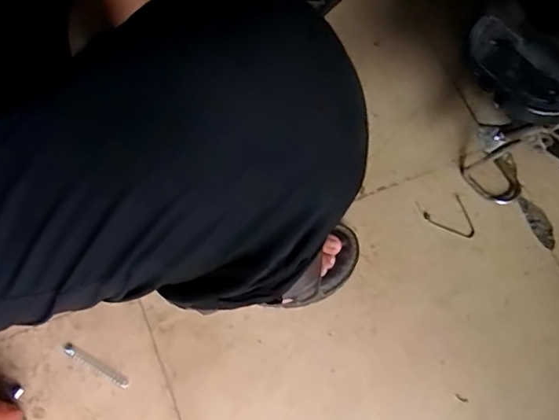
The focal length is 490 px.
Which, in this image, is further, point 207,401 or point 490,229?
point 490,229

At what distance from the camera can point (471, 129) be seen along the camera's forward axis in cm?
79.5

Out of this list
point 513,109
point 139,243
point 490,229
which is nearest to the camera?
point 139,243

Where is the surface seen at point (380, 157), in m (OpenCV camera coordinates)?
(0.158, -0.082, 0.780)

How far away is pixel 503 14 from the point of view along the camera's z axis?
1.879ft

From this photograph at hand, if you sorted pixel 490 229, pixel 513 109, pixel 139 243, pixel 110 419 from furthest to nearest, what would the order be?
pixel 490 229, pixel 110 419, pixel 513 109, pixel 139 243

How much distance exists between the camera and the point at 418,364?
70.0 centimetres

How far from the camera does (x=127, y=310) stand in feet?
2.266

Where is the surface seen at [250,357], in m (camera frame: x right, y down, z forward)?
(-0.041, 0.207, 0.689)

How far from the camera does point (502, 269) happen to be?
75.1cm

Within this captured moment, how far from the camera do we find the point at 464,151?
78.7 centimetres

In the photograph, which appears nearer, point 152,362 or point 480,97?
point 152,362

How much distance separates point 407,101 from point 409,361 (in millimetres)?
410

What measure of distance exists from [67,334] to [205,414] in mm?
222

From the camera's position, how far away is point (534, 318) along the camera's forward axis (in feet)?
2.404

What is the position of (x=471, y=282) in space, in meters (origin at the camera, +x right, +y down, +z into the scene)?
(0.284, 0.108, 0.741)

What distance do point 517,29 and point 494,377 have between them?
1.506 ft

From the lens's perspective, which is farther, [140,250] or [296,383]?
[296,383]

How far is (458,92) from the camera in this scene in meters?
0.818

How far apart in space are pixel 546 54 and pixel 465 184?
27.3cm

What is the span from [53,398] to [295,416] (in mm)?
330

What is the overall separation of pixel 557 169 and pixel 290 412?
0.567 m

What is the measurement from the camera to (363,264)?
73.2 cm
